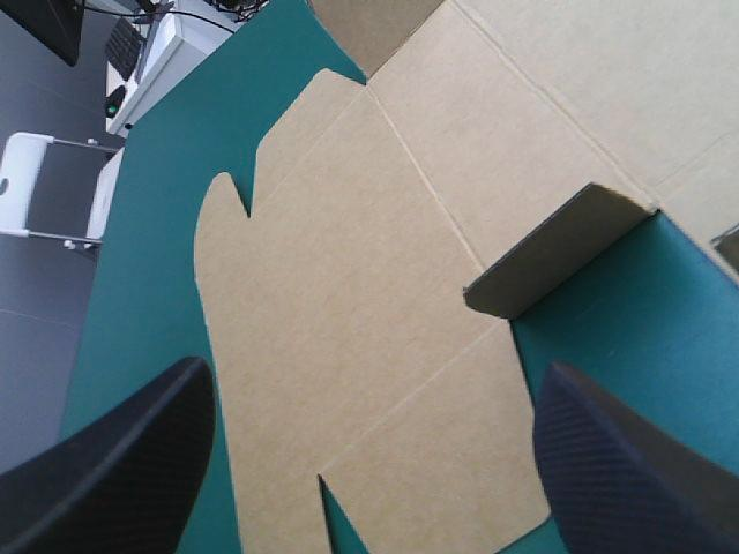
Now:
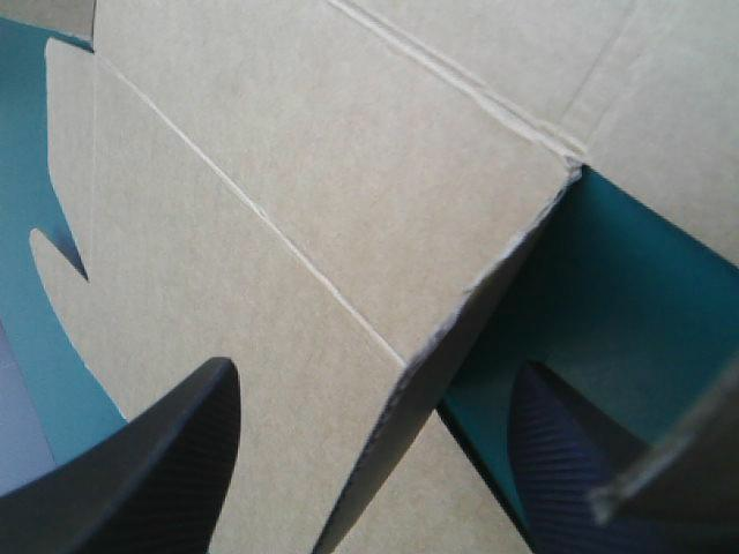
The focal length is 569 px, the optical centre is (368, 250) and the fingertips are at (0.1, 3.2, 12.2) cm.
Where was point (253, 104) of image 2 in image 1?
[469, 141]
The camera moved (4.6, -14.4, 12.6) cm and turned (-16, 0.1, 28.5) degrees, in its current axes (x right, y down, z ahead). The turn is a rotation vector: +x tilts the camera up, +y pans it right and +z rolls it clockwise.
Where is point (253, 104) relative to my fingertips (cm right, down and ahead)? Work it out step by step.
In image 1: (469, 141)
Lens distortion: small
Corrected for the turn = (469, 141) rotated by (16, -0.1, -28.5) degrees = (366, -72)
Disparity in y = -72 - 104 = -176 px
Pixels from centre = -72 - 250 = -322 px
Depth = (focal length · move down - pixels from centre · move ahead) / disparity = (569 · (-14.4) - (-322) · 12.6) / (-176) = (-8193.6 - (-4057.2)) / (-176) = -4136.4 / (-176) = 23.5 cm
Right of the camera = (x - centre x) · depth / focal length = (253 - 368) · 23.5 / 569 = -4.7 cm
Down from the camera = (y - centre y) · depth / focal length = (104 - 250) · 23.5 / 569 = -6.0 cm
Offset = (right, down, depth) - fingertips = (-4.7, -6.0, 23.5) - (0.1, 3.2, 12.2) = (-4.8, -9.2, 11.3) cm
If I closed now, would that point be between the fingertips? no
